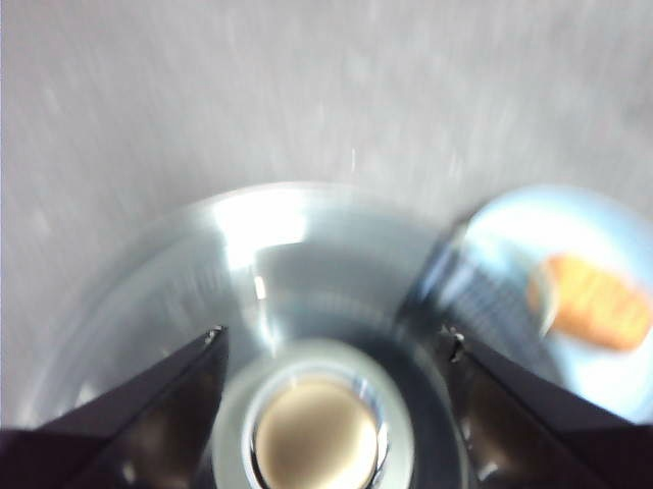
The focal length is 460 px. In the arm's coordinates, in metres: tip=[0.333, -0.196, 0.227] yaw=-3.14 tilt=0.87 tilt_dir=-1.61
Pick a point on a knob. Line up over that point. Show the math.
Knob: at (311, 439)
Spot straight below the gripper: (330, 366)
Gap right in the image ≈ -0.006 m
Gap up in the image ≈ -0.023 m
Image right, in the arm's axes = (cos(yaw), sin(yaw)) = (cos(-3.14), sin(-3.14)) = (-1.000, -0.002)
Image up, in the arm's axes = (-sin(yaw), cos(yaw)) = (0.002, -1.000)
Move = gap right × image right + gap up × image up = -0.006 × (-1.000, -0.002) + (-0.023) × (0.002, -1.000) = (0.006, 0.023) m
Target = tip + move = (0.333, -0.196) + (0.006, 0.023) = (0.339, -0.173) m
Length of the move = √(0.006² + 0.023²) = 0.024 m
Lined up to begin with (within 0.02 m)? 0.024 ≥ 0.02, so no
